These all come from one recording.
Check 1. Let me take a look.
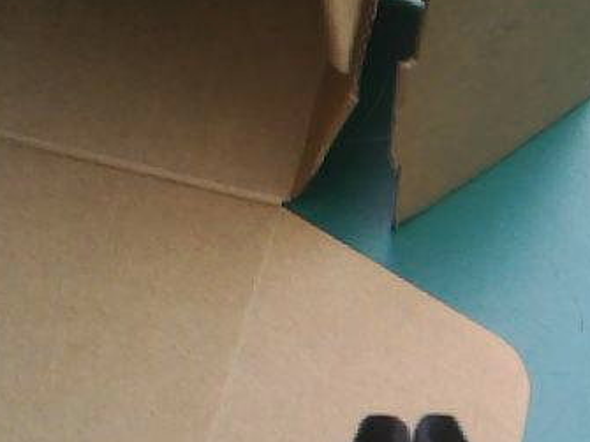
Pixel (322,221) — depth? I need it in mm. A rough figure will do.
307
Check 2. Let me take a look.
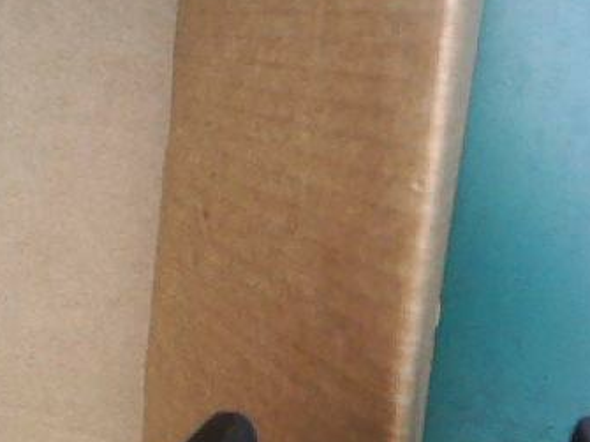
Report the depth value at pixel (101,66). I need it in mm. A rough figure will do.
233
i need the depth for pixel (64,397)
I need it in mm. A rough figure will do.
240
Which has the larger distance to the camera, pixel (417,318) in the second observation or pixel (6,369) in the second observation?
pixel (6,369) in the second observation
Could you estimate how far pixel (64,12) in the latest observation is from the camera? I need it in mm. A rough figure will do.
233
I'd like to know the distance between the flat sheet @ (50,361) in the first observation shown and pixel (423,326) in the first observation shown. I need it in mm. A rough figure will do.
123
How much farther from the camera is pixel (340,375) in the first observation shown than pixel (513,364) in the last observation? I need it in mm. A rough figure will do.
72
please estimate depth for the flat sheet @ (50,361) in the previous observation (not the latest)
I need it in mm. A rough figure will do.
296
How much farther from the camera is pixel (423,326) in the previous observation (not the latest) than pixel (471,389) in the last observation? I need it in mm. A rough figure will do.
73
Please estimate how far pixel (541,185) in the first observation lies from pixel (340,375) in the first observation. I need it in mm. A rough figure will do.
99
